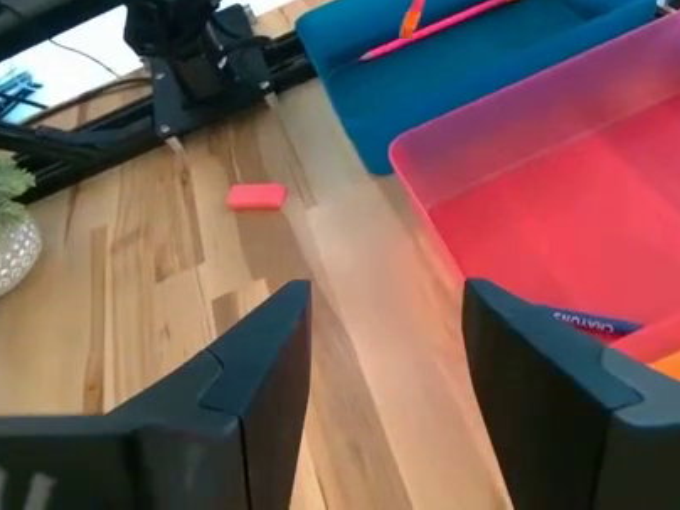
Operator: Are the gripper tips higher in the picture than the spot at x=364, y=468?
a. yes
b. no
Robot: a. yes
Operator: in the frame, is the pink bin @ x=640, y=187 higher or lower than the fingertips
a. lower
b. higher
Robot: b. higher
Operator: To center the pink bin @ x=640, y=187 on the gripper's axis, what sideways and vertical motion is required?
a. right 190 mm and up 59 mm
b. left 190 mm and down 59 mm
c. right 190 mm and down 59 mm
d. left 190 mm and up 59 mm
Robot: c. right 190 mm and down 59 mm
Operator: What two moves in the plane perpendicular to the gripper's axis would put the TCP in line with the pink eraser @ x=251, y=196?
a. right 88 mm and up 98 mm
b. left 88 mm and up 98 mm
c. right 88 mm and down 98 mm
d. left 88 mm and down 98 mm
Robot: d. left 88 mm and down 98 mm
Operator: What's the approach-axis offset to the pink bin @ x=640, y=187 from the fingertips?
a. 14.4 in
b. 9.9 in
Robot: b. 9.9 in
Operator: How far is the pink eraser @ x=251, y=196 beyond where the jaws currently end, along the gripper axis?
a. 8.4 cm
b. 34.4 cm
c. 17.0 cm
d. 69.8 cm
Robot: b. 34.4 cm
